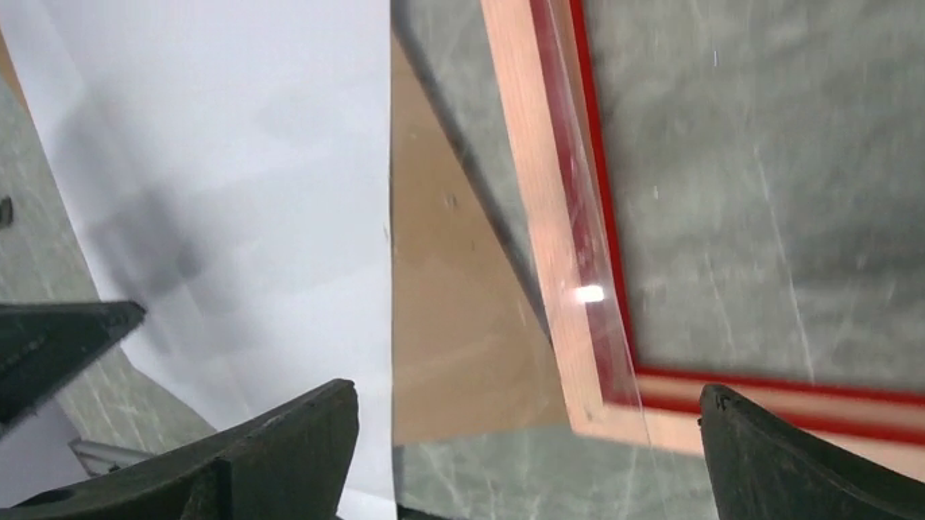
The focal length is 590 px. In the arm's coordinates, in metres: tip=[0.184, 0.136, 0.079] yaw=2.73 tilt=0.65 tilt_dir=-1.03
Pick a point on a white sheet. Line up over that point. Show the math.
White sheet: pixel (211, 99)
Where the gripper would land: (639, 287)
Error right in the image ≈ -0.217 m
Error up in the image ≈ 0.046 m
Image right, in the arm's axes = (cos(yaw), sin(yaw)) = (cos(2.73), sin(2.73)) = (-0.916, 0.400)
Image up, in the arm's axes = (-sin(yaw), cos(yaw)) = (-0.400, -0.916)
Move = error right × image right + error up × image up = -0.217 × (-0.916, 0.400) + 0.046 × (-0.400, -0.916) = (0.180, -0.129) m
Goal = tip + move = (0.184, 0.136) + (0.180, -0.129) = (0.364, 0.007) m
Length of the move = √(0.180² + (-0.129)²) = 0.221 m
Lined up to begin with (within 0.02 m)? 0.221 ≥ 0.02, so no
